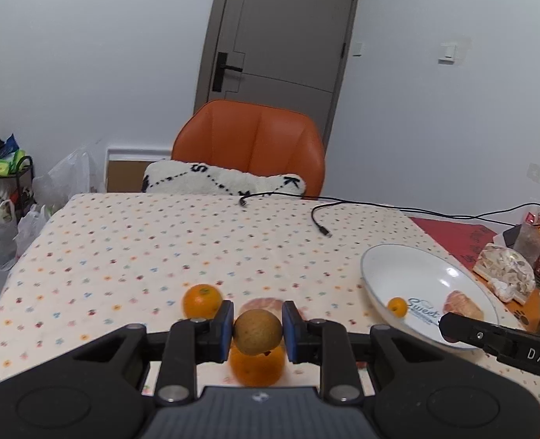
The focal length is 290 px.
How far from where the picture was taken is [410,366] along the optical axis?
0.211ft

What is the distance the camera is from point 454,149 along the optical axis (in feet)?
3.238

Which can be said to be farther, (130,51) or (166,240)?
(130,51)

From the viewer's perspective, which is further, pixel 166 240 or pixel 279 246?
pixel 279 246

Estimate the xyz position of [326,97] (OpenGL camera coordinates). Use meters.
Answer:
(0.365, 0.792, -1.759)

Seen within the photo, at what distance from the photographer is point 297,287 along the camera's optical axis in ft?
1.100

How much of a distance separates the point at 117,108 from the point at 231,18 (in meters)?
0.821

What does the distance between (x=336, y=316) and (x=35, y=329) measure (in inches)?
12.07

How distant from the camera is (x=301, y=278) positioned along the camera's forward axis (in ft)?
1.156

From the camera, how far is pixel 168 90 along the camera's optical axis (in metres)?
1.466

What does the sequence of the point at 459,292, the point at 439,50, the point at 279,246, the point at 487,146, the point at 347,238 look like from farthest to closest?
the point at 439,50 > the point at 487,146 > the point at 347,238 > the point at 279,246 > the point at 459,292

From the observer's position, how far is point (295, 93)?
66.49 inches

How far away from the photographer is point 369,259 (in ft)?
1.175

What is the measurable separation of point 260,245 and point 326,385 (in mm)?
346

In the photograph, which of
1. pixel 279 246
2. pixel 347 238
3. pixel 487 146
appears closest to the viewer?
pixel 279 246

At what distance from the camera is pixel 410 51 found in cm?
115.6

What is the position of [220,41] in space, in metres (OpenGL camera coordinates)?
(-0.269, 1.006, -1.413)

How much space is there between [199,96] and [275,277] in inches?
57.77

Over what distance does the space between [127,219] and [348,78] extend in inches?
67.06

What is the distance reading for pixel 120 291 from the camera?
26.6 cm

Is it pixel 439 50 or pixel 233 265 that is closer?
pixel 233 265

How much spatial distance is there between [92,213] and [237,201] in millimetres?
257

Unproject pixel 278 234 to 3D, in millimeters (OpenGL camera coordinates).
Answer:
(13, -22, -448)
